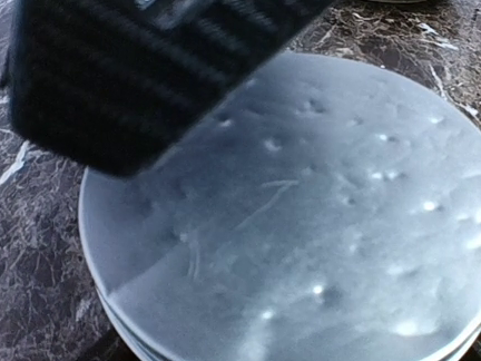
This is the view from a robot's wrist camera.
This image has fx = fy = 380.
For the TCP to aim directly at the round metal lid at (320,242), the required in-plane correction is 0.1 inches right and 1.9 inches up.
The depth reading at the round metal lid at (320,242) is 2.2 inches.
